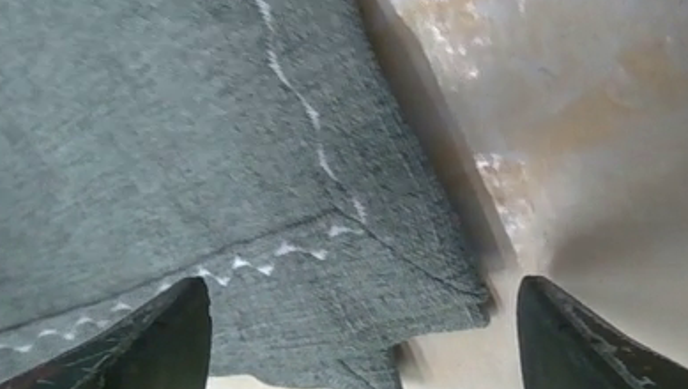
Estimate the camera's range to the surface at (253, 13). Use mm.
165 mm
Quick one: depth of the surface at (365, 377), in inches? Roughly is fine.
7 in
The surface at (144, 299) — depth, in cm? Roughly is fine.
24 cm
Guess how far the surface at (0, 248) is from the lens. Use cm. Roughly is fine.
28 cm
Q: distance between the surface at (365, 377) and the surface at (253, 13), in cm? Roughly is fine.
9 cm
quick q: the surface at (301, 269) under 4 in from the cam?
nope
